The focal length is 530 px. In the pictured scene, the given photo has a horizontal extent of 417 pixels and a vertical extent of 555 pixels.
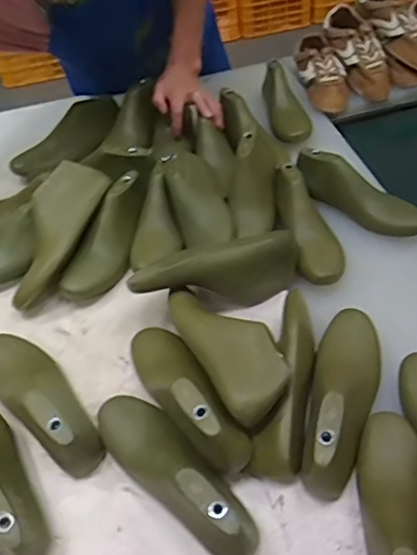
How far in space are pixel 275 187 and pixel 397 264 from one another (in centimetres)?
22.1

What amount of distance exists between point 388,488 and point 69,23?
32.76 inches

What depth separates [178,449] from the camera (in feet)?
1.86

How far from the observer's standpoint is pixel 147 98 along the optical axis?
970 mm

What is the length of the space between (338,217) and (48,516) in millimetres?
577

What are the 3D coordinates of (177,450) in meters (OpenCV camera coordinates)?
(-0.032, 0.183, 0.564)

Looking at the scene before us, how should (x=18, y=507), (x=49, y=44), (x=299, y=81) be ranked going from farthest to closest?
(x=299, y=81), (x=49, y=44), (x=18, y=507)

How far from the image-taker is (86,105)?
3.303 ft

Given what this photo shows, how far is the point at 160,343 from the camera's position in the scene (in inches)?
26.78

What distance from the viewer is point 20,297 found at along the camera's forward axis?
2.545ft

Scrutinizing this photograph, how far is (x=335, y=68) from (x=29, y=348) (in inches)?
31.53

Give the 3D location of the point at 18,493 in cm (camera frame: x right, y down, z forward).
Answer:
(-19.2, 21.9, 55.2)

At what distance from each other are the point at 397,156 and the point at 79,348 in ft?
2.27

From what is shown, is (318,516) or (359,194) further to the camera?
(359,194)

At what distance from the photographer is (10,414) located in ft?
2.18

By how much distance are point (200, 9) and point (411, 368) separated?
0.76 meters

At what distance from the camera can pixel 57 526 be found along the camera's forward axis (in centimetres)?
58.5

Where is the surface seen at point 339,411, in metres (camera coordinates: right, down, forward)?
(0.134, 0.137, 0.536)

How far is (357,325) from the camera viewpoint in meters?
0.66

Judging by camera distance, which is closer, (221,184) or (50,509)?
(50,509)

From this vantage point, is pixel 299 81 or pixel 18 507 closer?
pixel 18 507

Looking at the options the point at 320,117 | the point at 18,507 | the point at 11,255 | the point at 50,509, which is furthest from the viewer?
the point at 320,117

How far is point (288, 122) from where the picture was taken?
100.7cm
